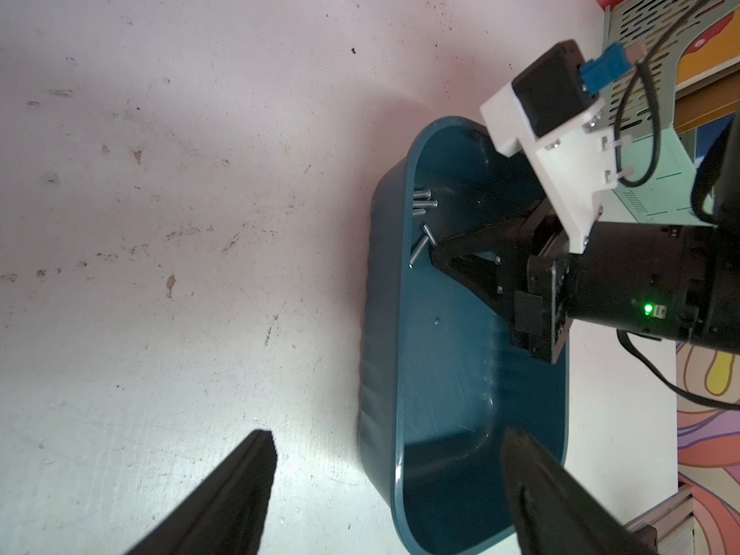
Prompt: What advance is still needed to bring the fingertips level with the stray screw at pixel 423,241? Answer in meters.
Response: About 0.168 m, forward only.

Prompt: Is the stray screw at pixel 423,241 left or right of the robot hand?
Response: Right for the stray screw at pixel 423,241.

